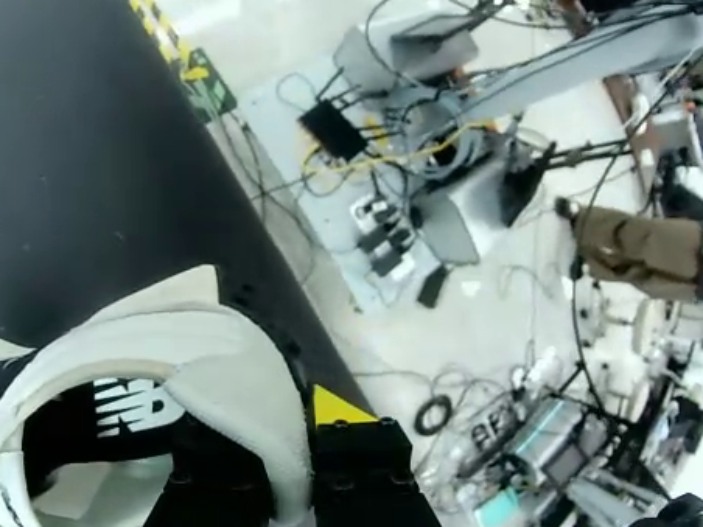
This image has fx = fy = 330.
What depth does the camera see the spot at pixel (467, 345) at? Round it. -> 1.32 metres
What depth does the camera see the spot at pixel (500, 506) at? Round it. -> 1.37 metres
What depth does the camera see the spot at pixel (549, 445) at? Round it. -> 1.23 metres
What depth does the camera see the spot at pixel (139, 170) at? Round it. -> 0.22 metres
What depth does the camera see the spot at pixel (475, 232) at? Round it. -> 0.88 metres
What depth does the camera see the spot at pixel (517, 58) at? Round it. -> 1.50 metres
